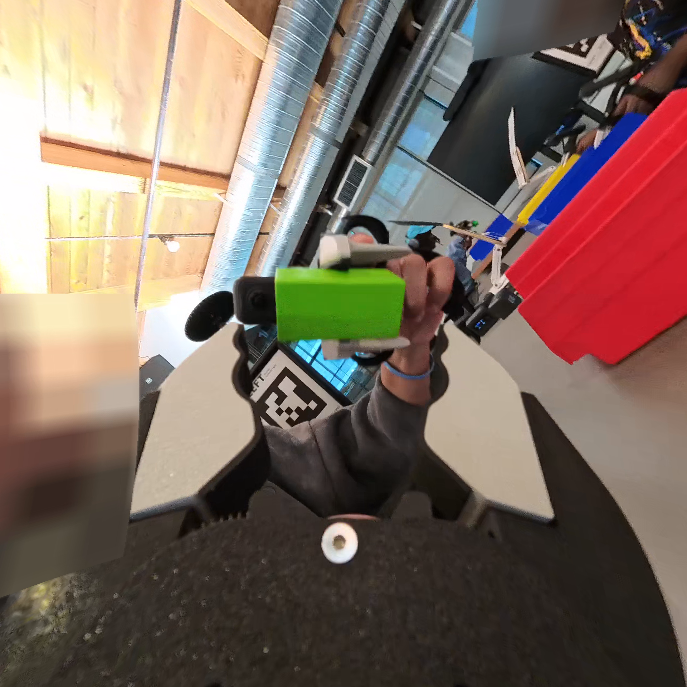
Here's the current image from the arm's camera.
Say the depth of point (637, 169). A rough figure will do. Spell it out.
Thirty-five centimetres.
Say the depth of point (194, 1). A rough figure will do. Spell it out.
One hundred eighty-eight centimetres.
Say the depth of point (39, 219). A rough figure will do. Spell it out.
One hundred sixty-five centimetres.
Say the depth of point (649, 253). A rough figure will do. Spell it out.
Twenty-three centimetres.
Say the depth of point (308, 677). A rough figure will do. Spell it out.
Four centimetres.
